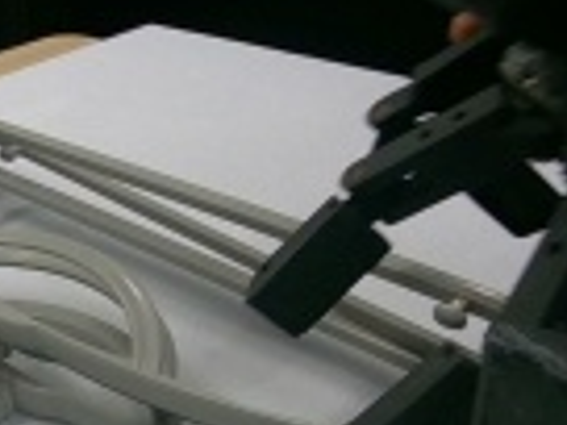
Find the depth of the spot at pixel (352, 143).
54.7 cm
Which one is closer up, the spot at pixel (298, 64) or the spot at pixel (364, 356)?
The spot at pixel (364, 356)
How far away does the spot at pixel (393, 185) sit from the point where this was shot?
26.7 cm
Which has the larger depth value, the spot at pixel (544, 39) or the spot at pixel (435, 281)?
The spot at pixel (435, 281)
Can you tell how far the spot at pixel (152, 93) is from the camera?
60.0 cm
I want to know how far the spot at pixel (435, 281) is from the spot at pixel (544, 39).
12.5 cm
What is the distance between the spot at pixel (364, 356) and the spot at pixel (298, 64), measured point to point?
35.9 cm
